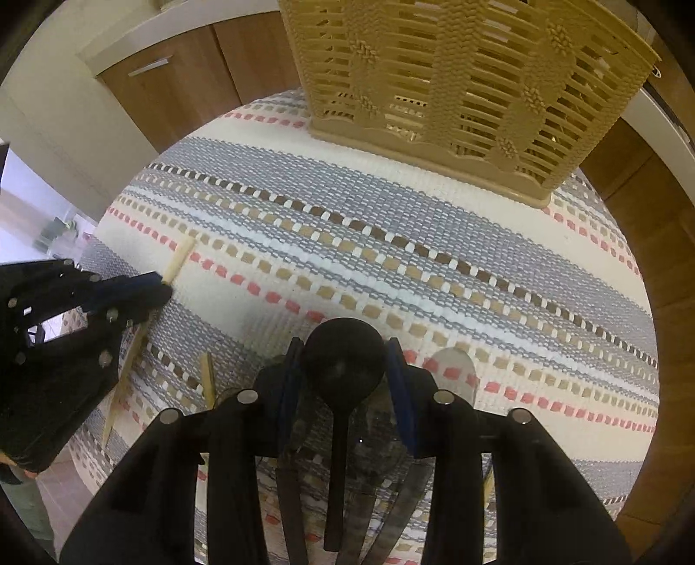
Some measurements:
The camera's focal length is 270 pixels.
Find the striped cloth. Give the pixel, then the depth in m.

(391, 270), 0.15 m

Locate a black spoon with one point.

(343, 361)

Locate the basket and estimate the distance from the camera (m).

(469, 87), 0.09 m

